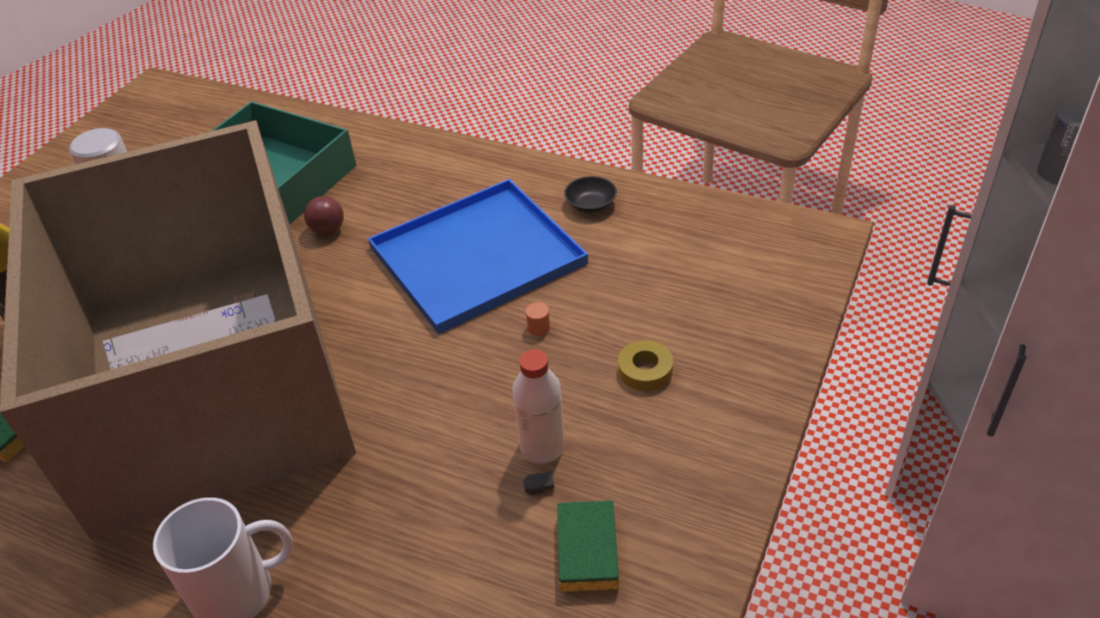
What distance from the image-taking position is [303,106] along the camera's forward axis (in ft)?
5.521

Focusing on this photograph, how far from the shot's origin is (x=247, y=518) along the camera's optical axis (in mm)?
1077

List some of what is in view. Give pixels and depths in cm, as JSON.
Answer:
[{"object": "bottle", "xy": [538, 408], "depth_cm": 104.0}]

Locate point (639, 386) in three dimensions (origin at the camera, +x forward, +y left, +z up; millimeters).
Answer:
(1171, -108, -94)

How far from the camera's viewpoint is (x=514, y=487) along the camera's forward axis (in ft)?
3.560

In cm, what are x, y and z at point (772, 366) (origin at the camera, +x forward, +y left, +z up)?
(119.0, -27.3, -7.1)

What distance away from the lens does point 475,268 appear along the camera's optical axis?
53.12 inches

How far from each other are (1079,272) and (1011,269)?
2.615 feet

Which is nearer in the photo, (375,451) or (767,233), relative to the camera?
(375,451)

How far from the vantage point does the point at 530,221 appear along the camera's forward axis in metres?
1.415

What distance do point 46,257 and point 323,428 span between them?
0.425m

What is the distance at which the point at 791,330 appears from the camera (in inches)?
48.50

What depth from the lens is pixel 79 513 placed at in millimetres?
1038

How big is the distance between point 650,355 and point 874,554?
936 millimetres

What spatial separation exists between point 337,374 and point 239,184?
11.60 inches

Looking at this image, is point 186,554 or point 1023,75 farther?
point 1023,75

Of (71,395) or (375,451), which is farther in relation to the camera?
(375,451)

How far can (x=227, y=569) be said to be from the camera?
36.43 inches
